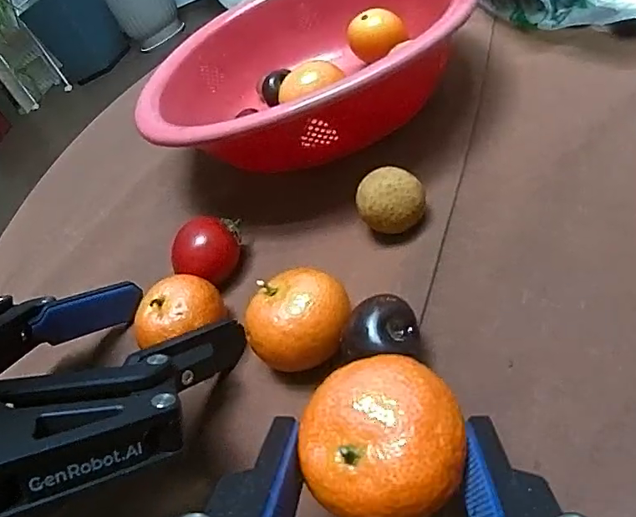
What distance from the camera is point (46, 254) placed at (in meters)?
0.335

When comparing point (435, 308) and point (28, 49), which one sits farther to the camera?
point (28, 49)

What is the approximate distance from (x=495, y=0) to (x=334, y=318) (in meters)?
0.253

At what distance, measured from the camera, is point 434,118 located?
0.835 ft

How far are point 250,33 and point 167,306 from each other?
0.724 ft

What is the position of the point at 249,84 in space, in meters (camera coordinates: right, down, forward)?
(-0.048, -0.118, 0.334)

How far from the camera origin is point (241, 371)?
0.648 ft

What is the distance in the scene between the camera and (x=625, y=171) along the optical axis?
0.609 feet

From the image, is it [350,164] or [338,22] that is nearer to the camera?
[350,164]

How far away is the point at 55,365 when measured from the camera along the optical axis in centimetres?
24.9

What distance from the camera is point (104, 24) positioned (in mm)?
2192

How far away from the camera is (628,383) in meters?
0.134

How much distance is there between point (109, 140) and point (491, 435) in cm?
41.1

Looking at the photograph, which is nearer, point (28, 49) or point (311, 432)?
point (311, 432)

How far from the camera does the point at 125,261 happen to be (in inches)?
11.08

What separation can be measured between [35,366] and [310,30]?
0.913ft

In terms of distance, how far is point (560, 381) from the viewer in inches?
5.68

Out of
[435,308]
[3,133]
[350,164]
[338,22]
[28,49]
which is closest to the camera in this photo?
[435,308]

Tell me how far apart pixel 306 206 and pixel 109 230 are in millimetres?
146

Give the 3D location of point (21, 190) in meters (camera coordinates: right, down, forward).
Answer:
(-1.246, -0.305, 1.873)

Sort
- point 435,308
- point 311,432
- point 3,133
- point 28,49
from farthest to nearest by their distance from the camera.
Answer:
point 3,133
point 28,49
point 435,308
point 311,432

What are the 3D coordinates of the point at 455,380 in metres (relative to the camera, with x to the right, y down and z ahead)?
(0.045, 0.040, 0.160)

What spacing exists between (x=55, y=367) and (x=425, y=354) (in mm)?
198
